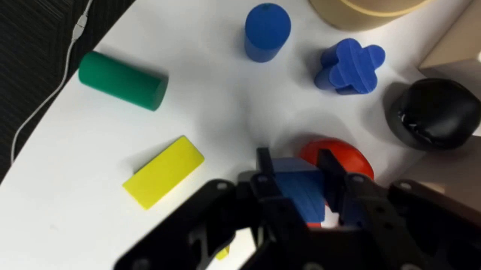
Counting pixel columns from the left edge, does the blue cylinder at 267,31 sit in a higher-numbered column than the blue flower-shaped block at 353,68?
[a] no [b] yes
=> [a] no
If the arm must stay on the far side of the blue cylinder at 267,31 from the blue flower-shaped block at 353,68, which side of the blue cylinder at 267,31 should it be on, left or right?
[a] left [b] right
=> [a] left
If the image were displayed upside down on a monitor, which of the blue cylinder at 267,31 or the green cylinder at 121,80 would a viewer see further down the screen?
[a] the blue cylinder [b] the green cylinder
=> [a] the blue cylinder
